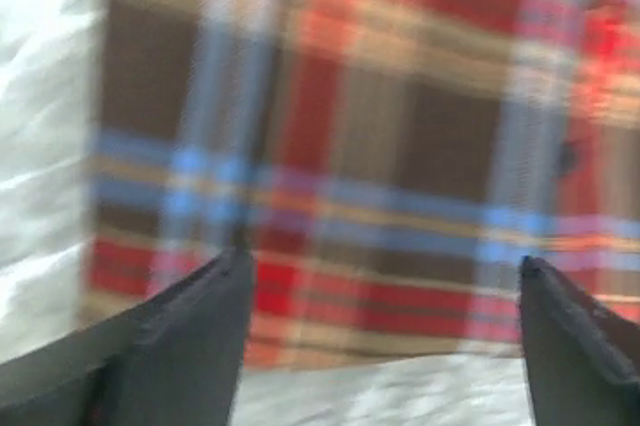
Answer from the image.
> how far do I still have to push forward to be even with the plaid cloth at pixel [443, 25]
121 millimeters
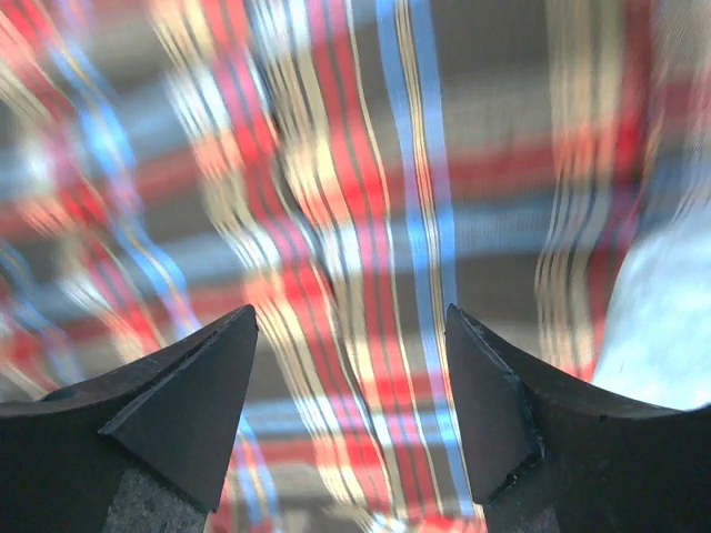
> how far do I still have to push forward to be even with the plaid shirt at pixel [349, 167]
86 millimeters
